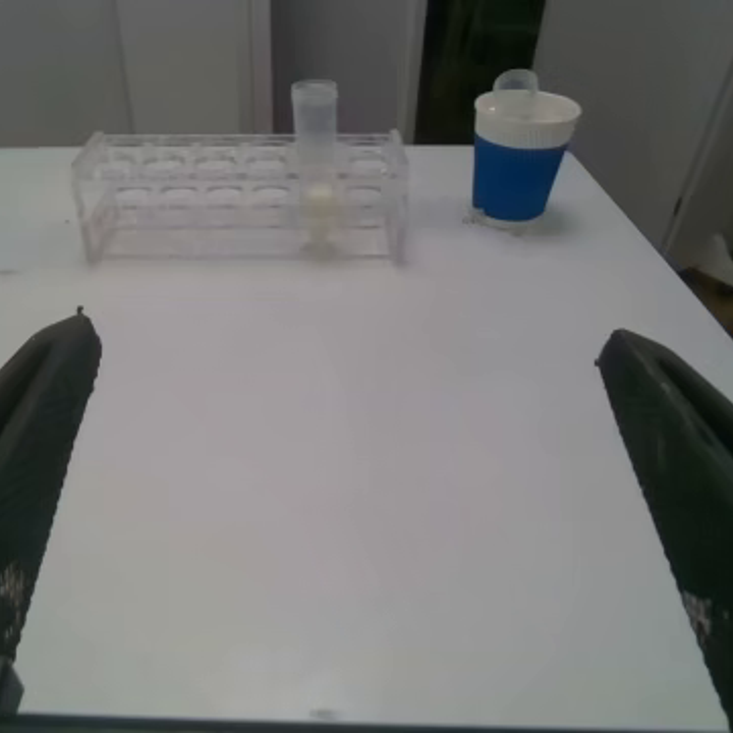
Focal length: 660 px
To fit around the cup near [528, 119], the fingers should spread three inches.
